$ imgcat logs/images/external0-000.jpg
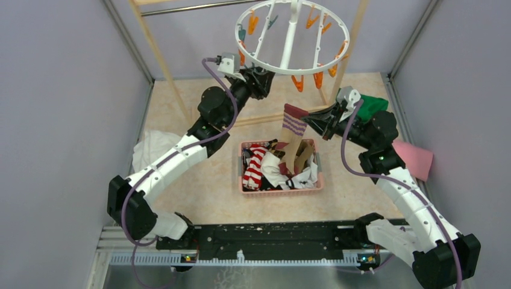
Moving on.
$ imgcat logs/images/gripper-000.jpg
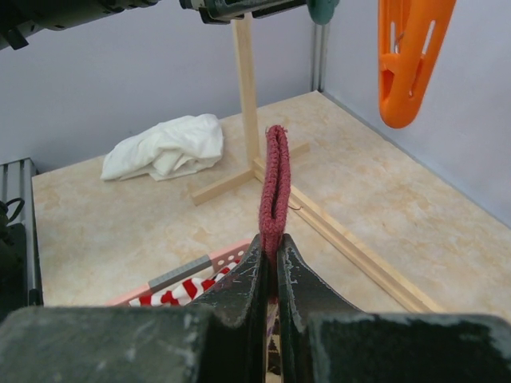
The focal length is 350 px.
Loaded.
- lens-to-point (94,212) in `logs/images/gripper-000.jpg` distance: 25.7 inches
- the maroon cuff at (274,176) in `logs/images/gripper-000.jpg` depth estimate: 5.5 inches
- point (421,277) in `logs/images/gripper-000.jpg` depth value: 19.7 inches
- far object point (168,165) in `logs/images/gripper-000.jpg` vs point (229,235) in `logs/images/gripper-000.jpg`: point (168,165) in `logs/images/gripper-000.jpg`
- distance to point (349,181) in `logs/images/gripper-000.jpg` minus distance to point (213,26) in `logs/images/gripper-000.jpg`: -4.0 inches
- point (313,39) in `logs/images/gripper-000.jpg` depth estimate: 35.3 inches
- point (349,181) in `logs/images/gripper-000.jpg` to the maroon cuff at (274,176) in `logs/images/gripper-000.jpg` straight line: 22.0 inches
